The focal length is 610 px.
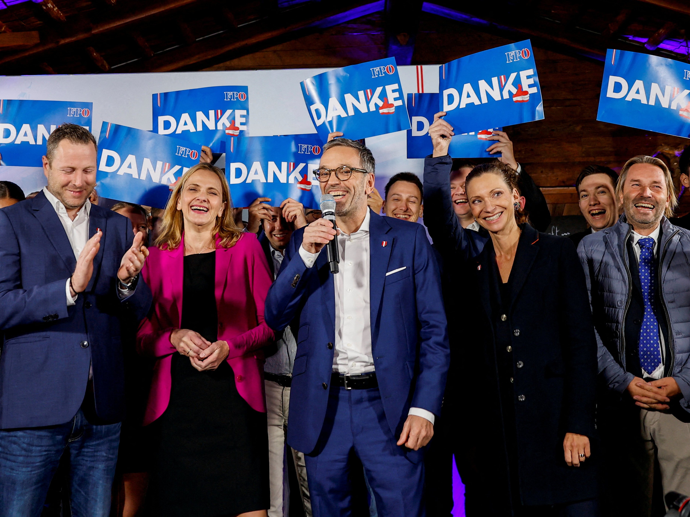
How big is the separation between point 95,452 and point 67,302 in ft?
1.91

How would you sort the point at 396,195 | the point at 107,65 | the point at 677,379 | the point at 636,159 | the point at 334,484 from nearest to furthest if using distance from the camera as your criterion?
the point at 334,484 → the point at 677,379 → the point at 636,159 → the point at 396,195 → the point at 107,65

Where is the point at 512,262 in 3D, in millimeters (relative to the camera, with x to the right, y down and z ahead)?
(669, 17, 2455)

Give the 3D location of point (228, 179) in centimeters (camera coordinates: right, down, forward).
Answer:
(-73, -50, 383)

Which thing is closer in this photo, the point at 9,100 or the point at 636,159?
the point at 636,159

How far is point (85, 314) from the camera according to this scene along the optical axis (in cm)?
218

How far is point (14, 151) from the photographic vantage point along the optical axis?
3.95 metres

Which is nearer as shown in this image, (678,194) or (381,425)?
(381,425)

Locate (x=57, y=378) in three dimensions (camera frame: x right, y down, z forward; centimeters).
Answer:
(-99, 41, 209)

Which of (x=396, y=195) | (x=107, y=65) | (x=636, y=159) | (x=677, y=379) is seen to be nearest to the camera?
(x=677, y=379)

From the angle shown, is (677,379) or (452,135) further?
(452,135)

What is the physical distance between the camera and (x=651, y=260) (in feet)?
8.94

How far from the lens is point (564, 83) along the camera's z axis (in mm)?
7133

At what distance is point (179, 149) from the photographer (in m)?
3.77

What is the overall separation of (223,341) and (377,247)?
67cm

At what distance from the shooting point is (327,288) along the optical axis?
223cm

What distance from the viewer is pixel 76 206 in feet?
7.48

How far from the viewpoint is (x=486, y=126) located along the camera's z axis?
353 cm

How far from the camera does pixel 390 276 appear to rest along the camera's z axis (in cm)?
220

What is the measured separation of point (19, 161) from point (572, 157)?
18.4ft

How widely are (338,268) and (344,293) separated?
185 millimetres

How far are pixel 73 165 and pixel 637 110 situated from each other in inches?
115

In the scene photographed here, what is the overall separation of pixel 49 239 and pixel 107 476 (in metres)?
0.89
